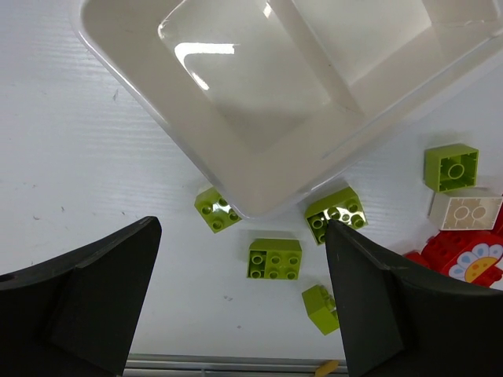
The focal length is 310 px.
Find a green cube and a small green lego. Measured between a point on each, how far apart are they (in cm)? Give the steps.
Green cube: pixel (450, 166), depth ≈ 24.4 cm
Small green lego: pixel (218, 212), depth ≈ 25.0 cm
Gap in the image plane ≈ 19.0 cm
Depth gap = 25.0 - 24.4 = 0.6 cm
Total distance = sqrt(gap in the image plane^2 + depth gap^2) = sqrt(19.0^2 + 0.6^2) = 19.0 cm
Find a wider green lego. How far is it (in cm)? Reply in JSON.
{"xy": [275, 259], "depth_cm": 27.3}
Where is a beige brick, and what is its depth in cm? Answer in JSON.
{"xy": [465, 212], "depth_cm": 26.1}
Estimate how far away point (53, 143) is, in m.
0.242
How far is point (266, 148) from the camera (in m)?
0.249
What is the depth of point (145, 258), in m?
0.131
